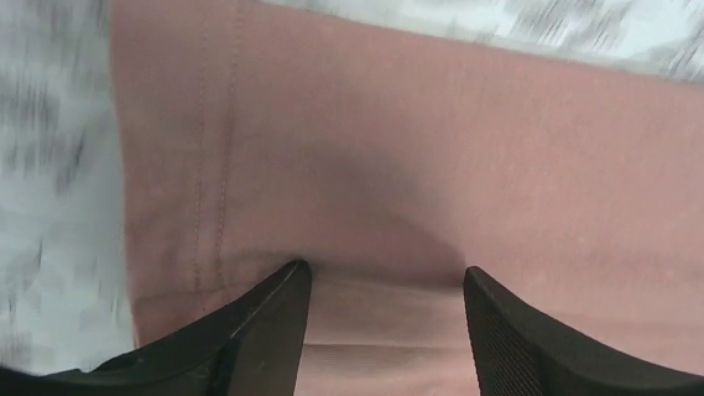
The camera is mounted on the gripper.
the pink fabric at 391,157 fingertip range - 3.6 centimeters
